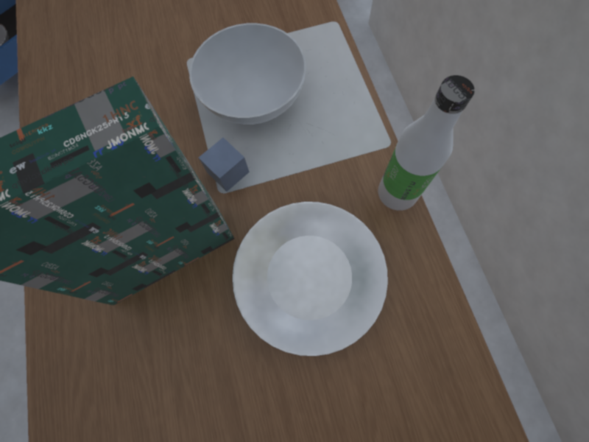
distance from camera to the box at 101,200? Report lengths in inches. Leave out the unit.
Answer:
12
Farther one, point 398,186 or the bottle at 425,146?
Answer:
point 398,186
From this vantage point, how far off is the plate at 310,278? Report lengths in inches. Leave out the unit.
Answer:
20
What depth does the camera see the bowl at 248,73 at? Report lengths in inches. Leave out the unit.
Answer:
25
